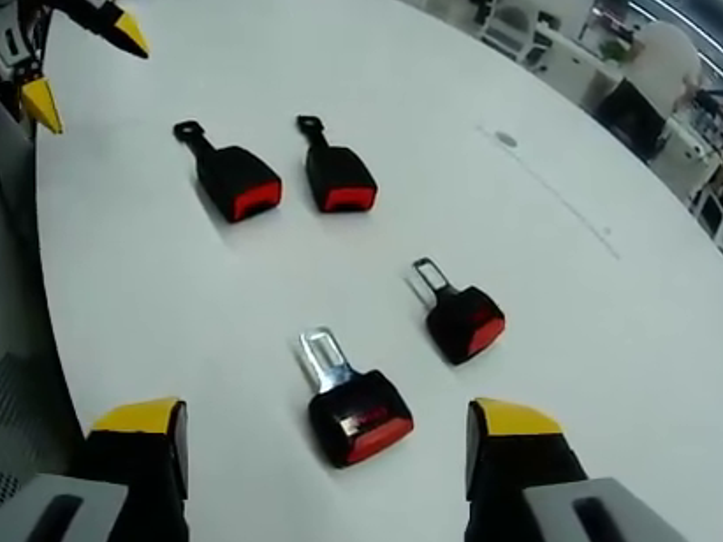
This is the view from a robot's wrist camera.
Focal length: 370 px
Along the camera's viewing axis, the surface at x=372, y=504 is 0.19 meters out.
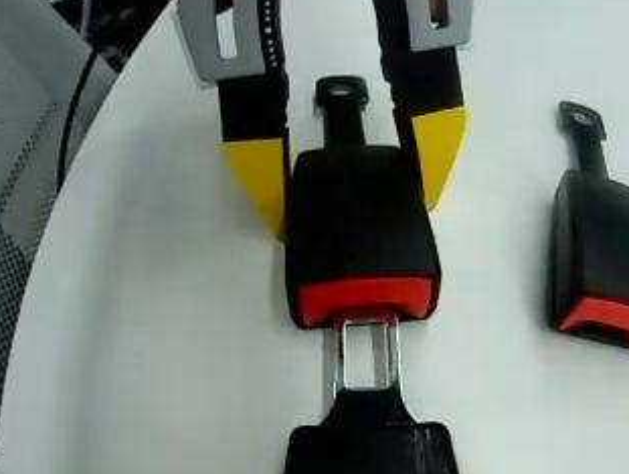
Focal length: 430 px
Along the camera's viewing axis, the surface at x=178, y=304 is 0.17 meters out.
